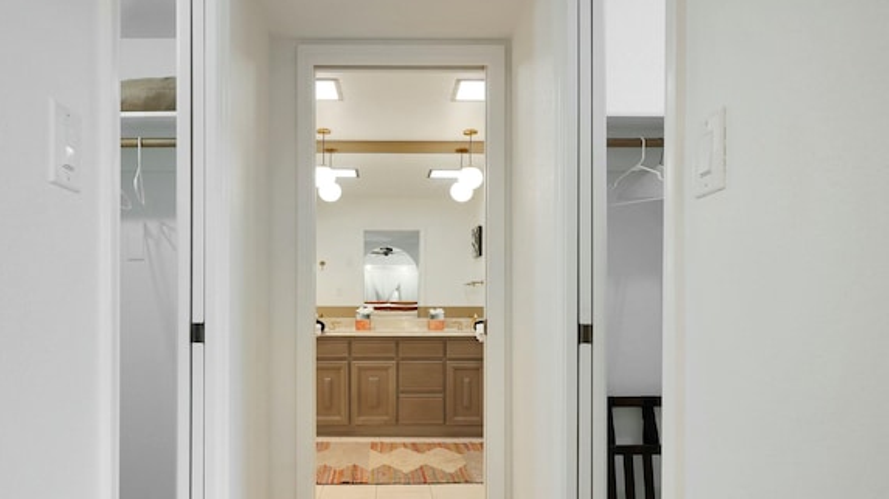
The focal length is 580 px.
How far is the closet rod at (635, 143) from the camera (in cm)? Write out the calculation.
Edges: (606, 142), (663, 142)
Physical span ≈ 25.1 cm
Span in the image = 663 - 606 = 57 px
Distance = focal length · physical span / span in the image = 580 · 25.1 / 57 = 255.4 cm
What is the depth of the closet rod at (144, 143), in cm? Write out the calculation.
Edges: (120, 142), (176, 142)
Physical span ≈ 24.6 cm
Span in the image = 176 - 120 = 56 px
Distance = focal length · physical span / span in the image = 580 · 24.6 / 56 = 254.8 cm
